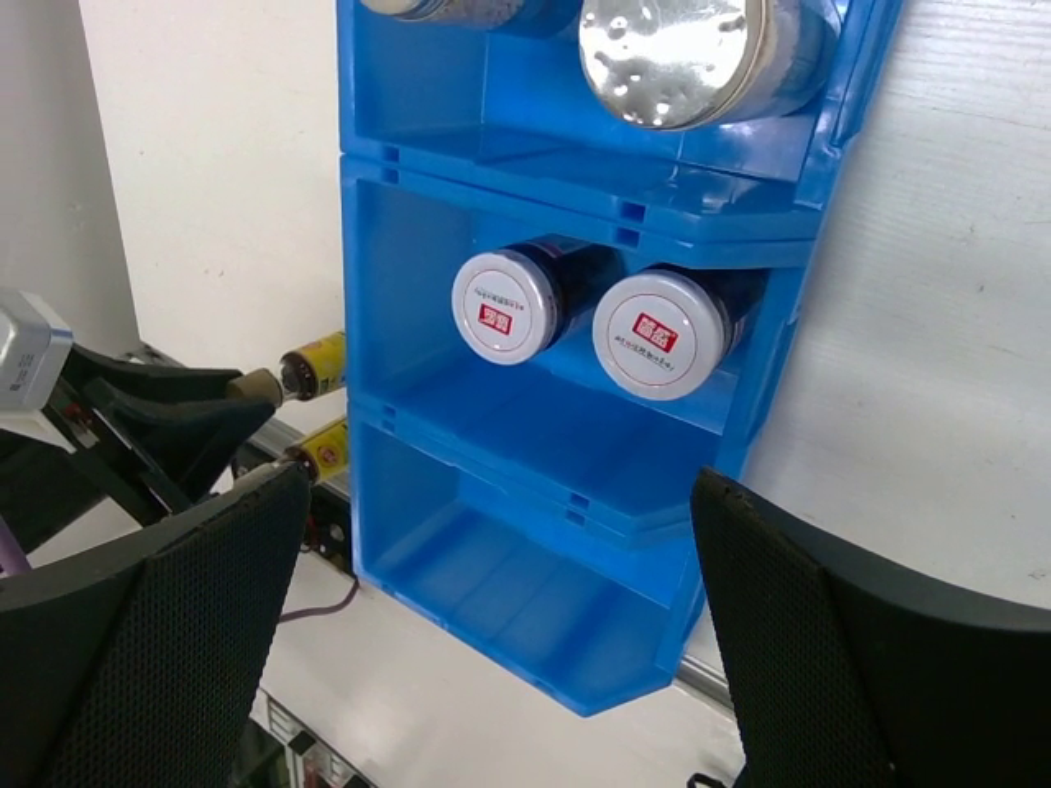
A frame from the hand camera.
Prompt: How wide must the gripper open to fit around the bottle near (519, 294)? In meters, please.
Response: 0.056 meters

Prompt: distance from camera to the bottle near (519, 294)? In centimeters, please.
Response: 32.8 centimeters

